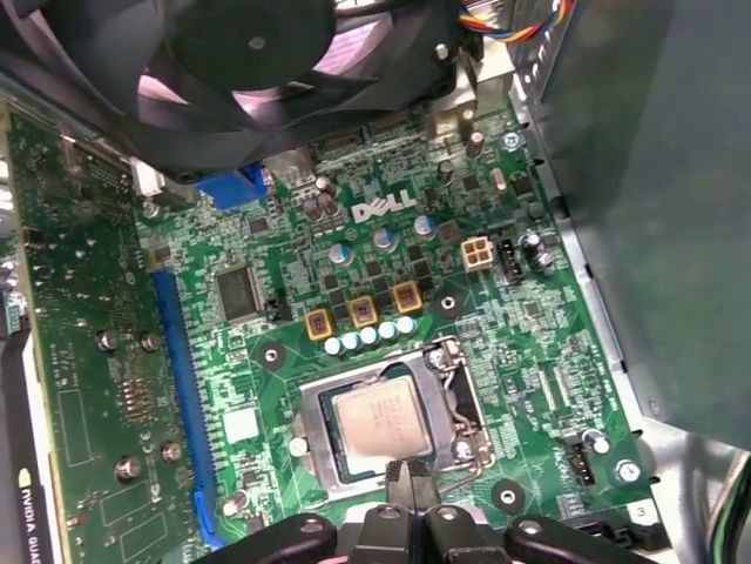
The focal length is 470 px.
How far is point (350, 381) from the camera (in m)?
0.182
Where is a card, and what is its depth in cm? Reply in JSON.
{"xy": [70, 354], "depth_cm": 13.8}
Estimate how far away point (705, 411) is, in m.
0.132
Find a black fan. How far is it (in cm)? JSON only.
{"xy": [259, 60], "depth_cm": 10.8}
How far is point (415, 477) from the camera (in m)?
0.129
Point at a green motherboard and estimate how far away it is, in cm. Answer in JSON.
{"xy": [481, 319], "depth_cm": 18.3}
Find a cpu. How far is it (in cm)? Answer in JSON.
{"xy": [378, 418], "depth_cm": 17.8}
